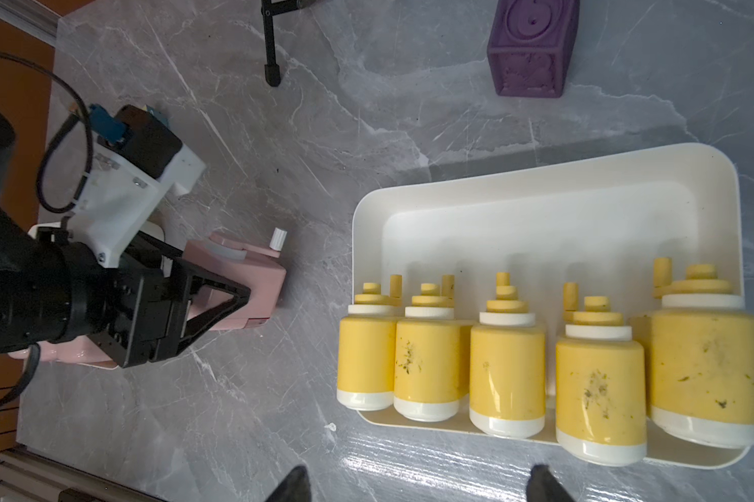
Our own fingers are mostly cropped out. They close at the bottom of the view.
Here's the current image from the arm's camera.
Report fingertip-to-purple cube at pixel <536, 19> range.
roughly 28.7 centimetres
